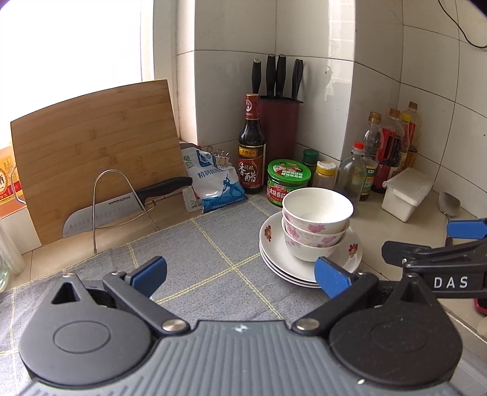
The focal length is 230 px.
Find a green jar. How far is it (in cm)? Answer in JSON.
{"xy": [289, 183], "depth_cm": 48.7}
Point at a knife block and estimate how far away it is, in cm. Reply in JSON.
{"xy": [278, 128], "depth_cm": 53.5}
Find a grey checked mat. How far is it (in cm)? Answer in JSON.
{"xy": [197, 250], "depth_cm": 40.9}
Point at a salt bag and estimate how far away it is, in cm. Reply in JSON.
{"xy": [213, 186], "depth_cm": 50.5}
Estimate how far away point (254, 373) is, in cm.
3.9
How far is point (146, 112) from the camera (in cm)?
41.3
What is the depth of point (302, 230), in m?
0.31
